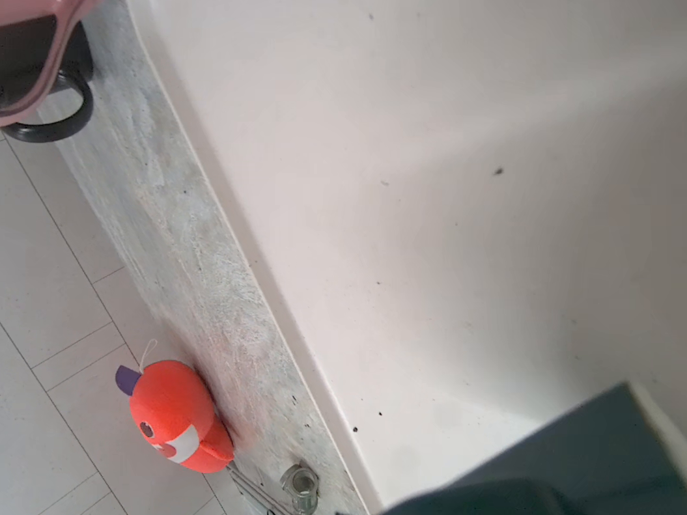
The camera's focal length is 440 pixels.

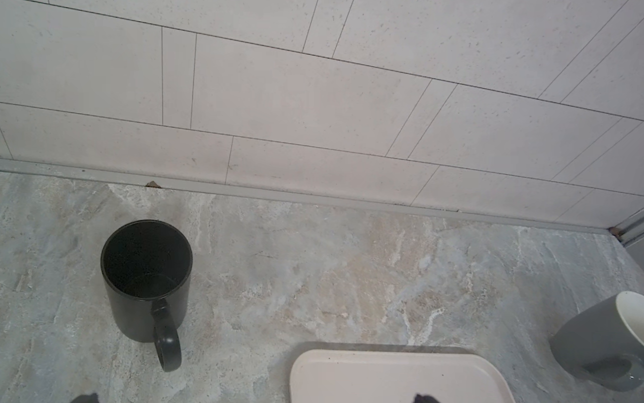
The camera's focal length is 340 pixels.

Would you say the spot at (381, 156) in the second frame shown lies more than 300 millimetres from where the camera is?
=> Yes
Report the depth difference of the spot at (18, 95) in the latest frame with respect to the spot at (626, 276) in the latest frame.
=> -345 millimetres
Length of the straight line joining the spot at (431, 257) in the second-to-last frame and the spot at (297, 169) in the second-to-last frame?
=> 75 millimetres
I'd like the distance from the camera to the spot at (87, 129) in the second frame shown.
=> 403 millimetres
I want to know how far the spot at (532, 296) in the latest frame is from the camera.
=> 577 millimetres
